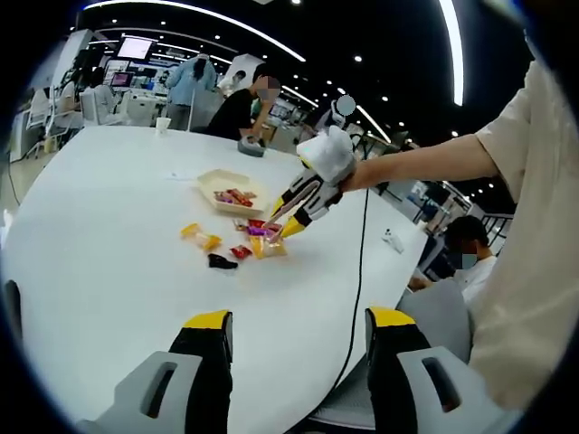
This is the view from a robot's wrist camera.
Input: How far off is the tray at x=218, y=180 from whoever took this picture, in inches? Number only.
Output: 20.8
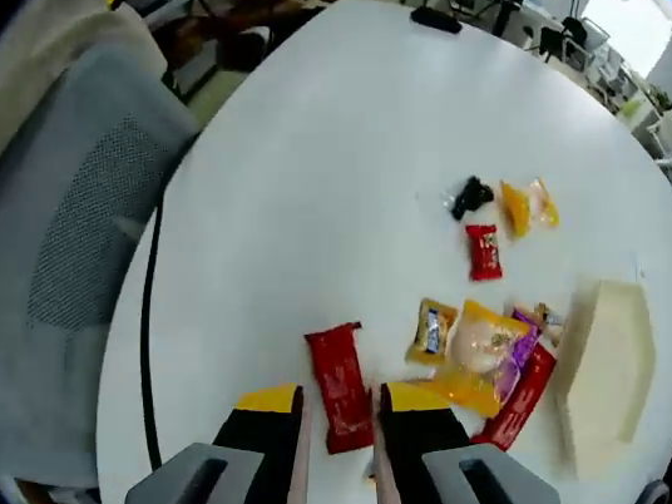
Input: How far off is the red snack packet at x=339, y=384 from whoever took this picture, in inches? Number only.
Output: 5.8
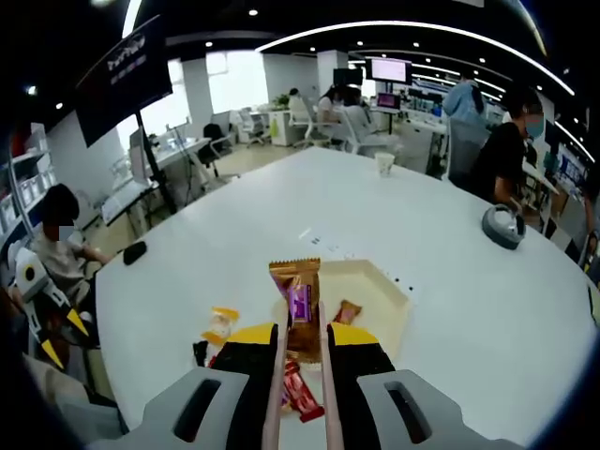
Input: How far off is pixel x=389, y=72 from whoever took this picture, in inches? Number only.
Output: 67.9
